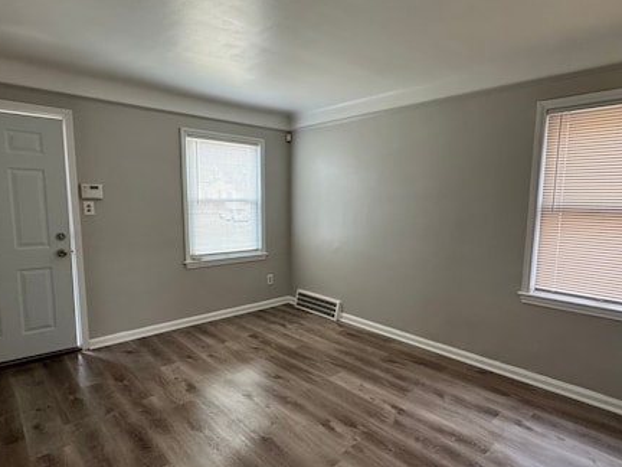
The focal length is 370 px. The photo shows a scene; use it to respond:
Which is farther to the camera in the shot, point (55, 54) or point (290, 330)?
point (290, 330)

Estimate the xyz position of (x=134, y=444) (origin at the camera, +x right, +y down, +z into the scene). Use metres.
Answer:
(-1.01, 1.22, 2.10)

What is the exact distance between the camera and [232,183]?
4.37 metres

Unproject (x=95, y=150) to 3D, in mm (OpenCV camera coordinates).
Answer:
(-1924, -729, 3397)

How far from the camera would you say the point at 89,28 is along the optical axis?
2337mm

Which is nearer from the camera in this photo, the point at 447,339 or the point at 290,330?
the point at 447,339

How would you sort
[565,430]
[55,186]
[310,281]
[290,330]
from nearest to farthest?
1. [565,430]
2. [55,186]
3. [290,330]
4. [310,281]

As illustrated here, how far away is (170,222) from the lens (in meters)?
3.88

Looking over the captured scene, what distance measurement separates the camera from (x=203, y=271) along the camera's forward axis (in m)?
4.17

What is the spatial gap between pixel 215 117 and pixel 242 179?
0.76 meters

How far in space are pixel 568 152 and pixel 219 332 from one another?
351 cm

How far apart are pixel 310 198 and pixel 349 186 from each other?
0.68 metres

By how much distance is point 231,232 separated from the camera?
440 cm

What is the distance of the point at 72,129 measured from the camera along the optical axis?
3251mm

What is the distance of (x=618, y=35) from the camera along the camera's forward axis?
7.42 ft

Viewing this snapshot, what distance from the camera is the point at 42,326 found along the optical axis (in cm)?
323

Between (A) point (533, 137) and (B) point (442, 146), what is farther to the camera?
(B) point (442, 146)

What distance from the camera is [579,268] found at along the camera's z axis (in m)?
2.57

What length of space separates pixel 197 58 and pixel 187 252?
1.99 m

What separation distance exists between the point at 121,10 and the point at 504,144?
2730 millimetres

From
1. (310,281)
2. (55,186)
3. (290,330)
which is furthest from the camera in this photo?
(310,281)

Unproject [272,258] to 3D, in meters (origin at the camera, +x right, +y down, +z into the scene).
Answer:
(-0.49, 0.35, 4.80)

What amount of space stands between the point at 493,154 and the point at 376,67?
1.17 m
